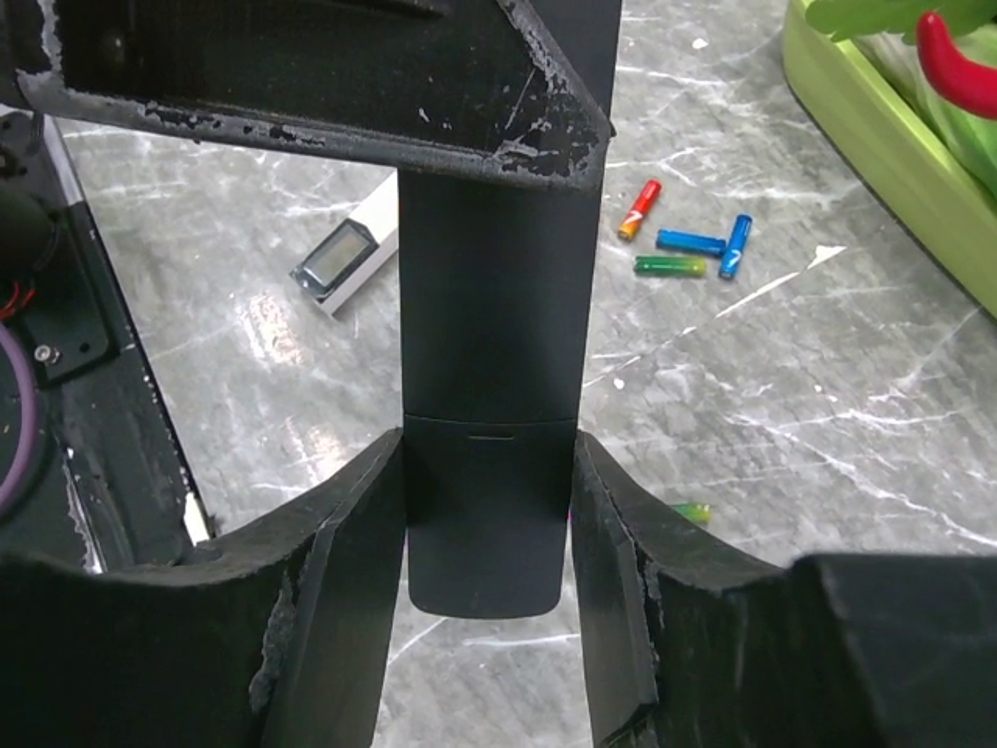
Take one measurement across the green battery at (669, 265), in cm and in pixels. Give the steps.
Real size: about 4.5 cm
Edge pixels: (634, 264), (706, 267)
Size in pixels = sqrt((706 - 634)^2 + (267 - 264)^2) = 72 px
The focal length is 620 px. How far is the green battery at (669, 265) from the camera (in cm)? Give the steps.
Depth = focal length * real size / size in pixels = 620 * 4.5 / 72 = 38.8 cm
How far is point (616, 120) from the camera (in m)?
0.42
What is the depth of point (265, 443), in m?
0.37
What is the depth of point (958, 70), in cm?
23.8
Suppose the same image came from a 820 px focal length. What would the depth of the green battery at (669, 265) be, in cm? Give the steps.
Depth = focal length * real size / size in pixels = 820 * 4.5 / 72 = 51.2 cm
